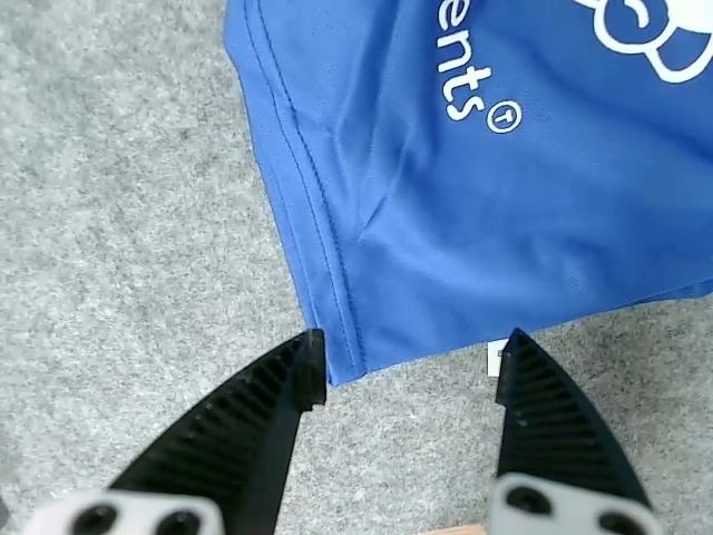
Q1. Give me the range from the camera to the spot at (555, 87).
A) 29.8 cm B) 19.4 cm
A1. B

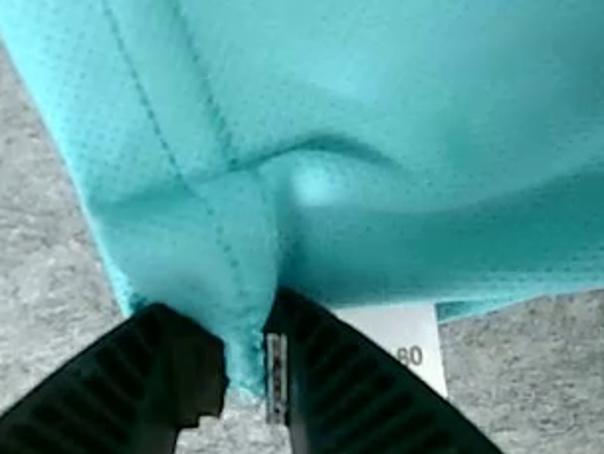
Q2. Give me the range from the camera to the spot at (414, 238).
A) 28.4 cm B) 13.0 cm
A2. B

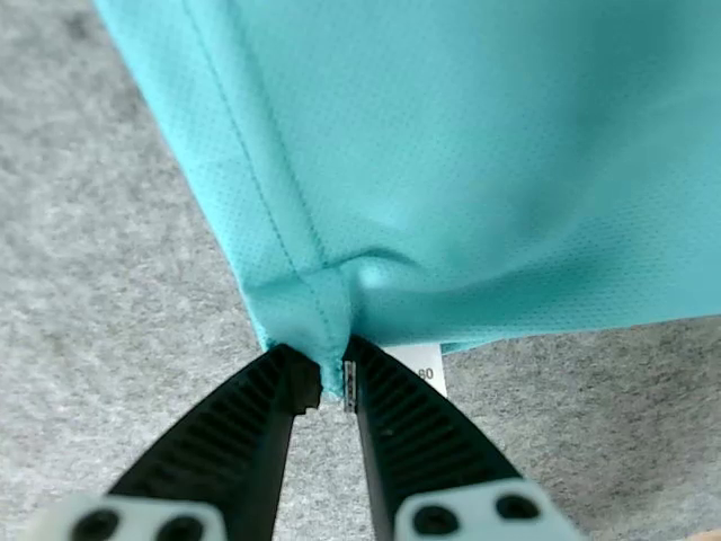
Q3. Give me the range from the camera to the spot at (605, 90).
A) 10.1 cm B) 15.3 cm
A3. A

